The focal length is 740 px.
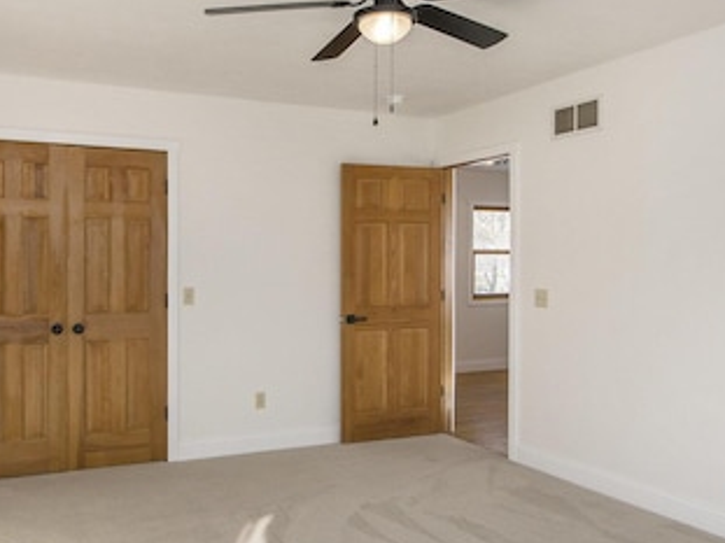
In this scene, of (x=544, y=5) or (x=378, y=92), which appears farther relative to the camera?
(x=378, y=92)

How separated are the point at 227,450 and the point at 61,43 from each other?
2.89m

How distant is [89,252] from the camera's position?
4.81 m

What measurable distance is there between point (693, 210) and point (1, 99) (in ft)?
13.5

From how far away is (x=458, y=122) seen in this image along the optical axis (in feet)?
19.0

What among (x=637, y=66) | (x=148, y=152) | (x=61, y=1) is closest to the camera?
(x=61, y=1)

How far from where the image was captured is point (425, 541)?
357cm

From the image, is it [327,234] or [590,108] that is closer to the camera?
[590,108]

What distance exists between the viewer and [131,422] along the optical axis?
16.2ft

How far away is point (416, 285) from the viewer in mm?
5808

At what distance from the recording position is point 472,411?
6.85m

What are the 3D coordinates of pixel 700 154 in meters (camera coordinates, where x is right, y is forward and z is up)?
(1.74, 3.88, 0.60)

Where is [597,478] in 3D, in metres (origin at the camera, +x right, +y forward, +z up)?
(1.40, 4.45, -1.25)

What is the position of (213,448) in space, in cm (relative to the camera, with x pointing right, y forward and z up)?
(-106, 515, -126)

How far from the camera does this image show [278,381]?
5.39 metres

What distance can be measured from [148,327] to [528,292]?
261cm

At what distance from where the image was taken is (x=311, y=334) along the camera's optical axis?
5.52 m

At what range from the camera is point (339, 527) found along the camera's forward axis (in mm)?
3740

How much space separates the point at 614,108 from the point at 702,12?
86 cm

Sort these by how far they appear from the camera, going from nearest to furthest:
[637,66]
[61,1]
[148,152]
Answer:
1. [61,1]
2. [637,66]
3. [148,152]

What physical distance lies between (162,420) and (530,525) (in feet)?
8.42

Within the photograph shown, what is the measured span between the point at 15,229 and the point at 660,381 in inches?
157

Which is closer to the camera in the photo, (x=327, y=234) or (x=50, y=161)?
(x=50, y=161)
